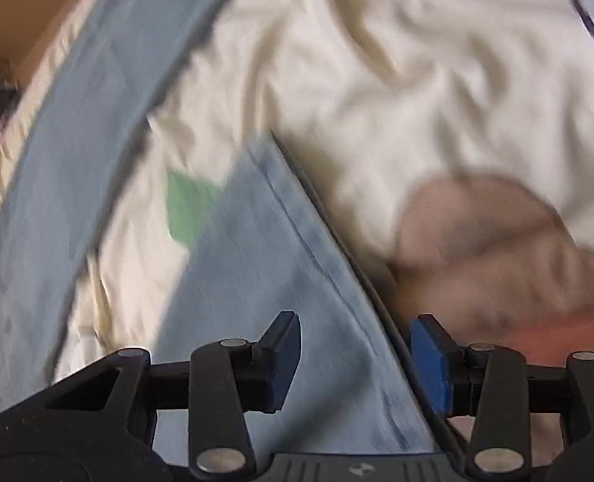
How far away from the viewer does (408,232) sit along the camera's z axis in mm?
202

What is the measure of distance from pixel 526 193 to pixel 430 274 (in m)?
0.06

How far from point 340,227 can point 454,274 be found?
5.6 cm

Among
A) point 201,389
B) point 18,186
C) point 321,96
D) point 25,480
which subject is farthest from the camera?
point 18,186

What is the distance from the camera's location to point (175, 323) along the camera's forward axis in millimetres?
262

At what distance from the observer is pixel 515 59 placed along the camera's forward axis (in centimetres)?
17.4

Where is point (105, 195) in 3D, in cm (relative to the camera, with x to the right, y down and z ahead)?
(-16.5, -3.6, 37.7)

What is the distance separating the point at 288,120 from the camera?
25.9cm

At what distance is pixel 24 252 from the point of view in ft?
1.72

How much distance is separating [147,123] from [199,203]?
98 millimetres

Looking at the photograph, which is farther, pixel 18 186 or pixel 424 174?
pixel 18 186

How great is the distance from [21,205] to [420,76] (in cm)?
53.1

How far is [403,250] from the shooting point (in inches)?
8.03

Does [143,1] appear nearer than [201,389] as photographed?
No

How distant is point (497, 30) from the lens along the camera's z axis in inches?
6.97

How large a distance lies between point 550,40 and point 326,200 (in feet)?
0.41

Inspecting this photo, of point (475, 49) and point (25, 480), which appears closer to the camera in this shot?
point (25, 480)

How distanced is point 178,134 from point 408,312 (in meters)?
0.21

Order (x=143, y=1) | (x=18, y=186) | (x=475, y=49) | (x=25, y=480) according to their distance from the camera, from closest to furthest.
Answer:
(x=25, y=480), (x=475, y=49), (x=143, y=1), (x=18, y=186)

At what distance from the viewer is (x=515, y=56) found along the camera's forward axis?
0.17m

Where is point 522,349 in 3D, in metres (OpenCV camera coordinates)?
(0.088, 0.044, 0.168)

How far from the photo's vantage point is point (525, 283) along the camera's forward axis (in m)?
0.17

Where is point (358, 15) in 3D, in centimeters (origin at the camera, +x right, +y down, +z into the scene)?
(3.0, -11.7, 22.3)
